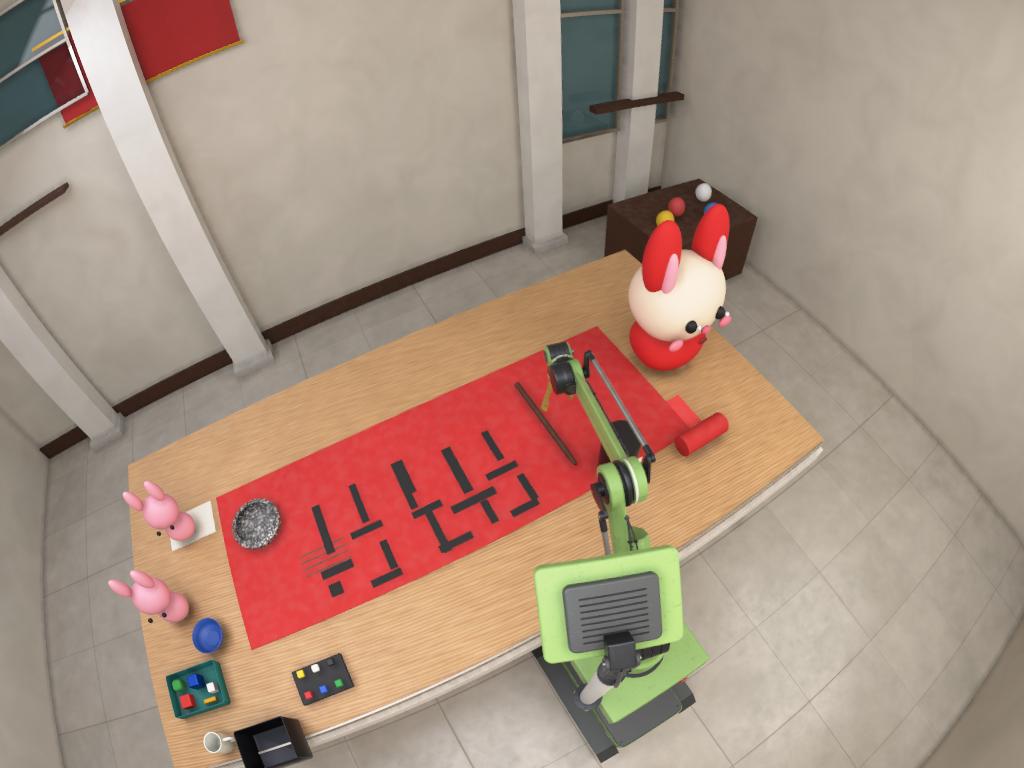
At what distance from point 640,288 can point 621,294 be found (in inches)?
25.67

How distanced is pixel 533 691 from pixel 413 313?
2.653 m

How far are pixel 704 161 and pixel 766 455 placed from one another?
291.2 centimetres

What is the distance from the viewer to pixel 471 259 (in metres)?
4.001

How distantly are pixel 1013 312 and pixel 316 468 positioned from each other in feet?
12.179

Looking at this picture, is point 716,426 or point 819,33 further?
point 819,33

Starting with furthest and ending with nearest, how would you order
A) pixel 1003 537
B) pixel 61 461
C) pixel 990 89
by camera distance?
pixel 61 461 > pixel 1003 537 > pixel 990 89

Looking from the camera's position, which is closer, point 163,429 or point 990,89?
point 990,89

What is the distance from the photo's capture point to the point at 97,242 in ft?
7.672

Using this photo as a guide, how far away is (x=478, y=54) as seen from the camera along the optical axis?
281.9cm

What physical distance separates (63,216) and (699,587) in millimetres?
4156

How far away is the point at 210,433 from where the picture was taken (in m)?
2.116

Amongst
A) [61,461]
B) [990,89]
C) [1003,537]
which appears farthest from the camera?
[61,461]

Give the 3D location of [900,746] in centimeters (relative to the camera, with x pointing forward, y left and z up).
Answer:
(157.6, -197.1, -183.9)

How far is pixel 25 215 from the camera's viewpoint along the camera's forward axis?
184.4 centimetres

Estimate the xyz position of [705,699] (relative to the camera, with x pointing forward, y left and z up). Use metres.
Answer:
(1.949, -0.904, -1.474)

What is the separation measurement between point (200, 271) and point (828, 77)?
4.140 metres

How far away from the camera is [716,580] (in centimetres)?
232.2

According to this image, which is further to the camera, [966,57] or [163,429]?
[163,429]

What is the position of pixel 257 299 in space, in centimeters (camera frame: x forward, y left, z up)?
(328.3, 180.8, 60.0)

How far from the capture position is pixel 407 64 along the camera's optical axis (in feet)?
8.738

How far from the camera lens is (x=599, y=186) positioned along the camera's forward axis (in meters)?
4.120

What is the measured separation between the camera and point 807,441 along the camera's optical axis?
75.24 inches
